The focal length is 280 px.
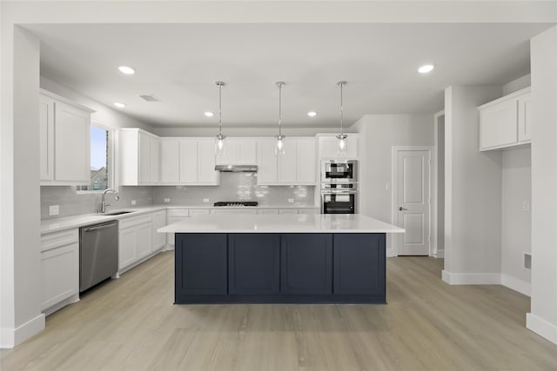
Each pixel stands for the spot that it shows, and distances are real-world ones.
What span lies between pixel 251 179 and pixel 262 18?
4304 mm

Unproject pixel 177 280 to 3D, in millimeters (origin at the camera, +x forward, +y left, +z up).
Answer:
(3141, 1134, -1061)

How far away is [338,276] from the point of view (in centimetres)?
312

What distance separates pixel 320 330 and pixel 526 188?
9.94 feet

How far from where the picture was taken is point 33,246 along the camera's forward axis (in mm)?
2479

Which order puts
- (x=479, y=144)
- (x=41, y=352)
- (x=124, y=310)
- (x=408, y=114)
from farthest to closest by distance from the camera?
(x=408, y=114)
(x=479, y=144)
(x=124, y=310)
(x=41, y=352)

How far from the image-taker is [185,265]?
10.2 feet

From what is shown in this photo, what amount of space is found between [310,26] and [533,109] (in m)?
2.16

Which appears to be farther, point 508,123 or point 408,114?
point 408,114

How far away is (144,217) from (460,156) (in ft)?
16.2

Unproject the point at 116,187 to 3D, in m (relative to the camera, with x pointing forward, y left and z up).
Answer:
(5.02, 2.90, -0.03)

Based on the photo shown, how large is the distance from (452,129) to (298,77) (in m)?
2.17

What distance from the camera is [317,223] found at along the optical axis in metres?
3.25

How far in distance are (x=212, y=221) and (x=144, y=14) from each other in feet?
7.21

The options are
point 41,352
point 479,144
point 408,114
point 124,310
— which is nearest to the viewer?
point 41,352

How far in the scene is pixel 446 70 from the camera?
322 centimetres

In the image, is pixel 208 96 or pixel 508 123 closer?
pixel 508 123

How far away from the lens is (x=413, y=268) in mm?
4496

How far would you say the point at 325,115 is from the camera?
17.3 ft

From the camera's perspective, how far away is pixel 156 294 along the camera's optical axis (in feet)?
11.2

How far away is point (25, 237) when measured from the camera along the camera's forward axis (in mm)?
2404

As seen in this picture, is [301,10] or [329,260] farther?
[329,260]

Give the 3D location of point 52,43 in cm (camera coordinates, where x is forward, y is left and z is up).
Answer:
(263, 212, 133)
